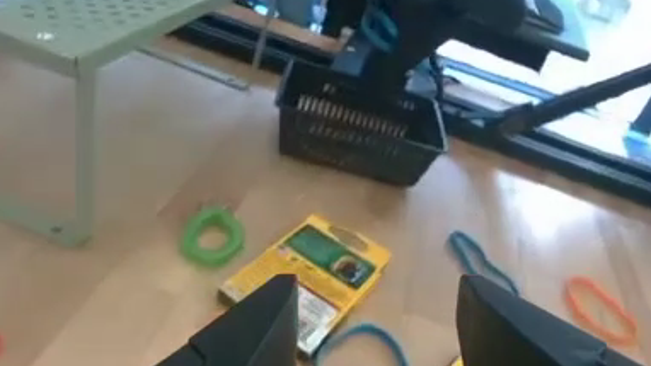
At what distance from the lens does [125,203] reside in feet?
1.294

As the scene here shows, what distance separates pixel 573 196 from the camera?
1.969 ft

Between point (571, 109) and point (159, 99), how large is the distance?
429mm

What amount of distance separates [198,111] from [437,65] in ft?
0.930

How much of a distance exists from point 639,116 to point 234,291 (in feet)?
10.008

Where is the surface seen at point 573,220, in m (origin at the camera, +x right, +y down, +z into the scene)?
(0.251, 0.038, 0.557)

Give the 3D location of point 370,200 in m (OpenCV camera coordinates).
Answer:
(0.039, 0.015, 0.484)

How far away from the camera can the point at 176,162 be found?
0.452m

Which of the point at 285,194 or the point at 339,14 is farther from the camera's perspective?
the point at 339,14

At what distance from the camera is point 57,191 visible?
385mm

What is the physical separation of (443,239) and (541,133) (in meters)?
0.264

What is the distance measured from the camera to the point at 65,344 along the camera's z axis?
290 millimetres

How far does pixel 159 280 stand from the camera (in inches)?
13.58

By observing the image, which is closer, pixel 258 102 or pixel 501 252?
pixel 501 252

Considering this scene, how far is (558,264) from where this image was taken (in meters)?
0.482

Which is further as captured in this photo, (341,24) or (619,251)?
(341,24)

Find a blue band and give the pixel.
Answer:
(362, 356)

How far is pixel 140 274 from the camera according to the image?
1.130ft
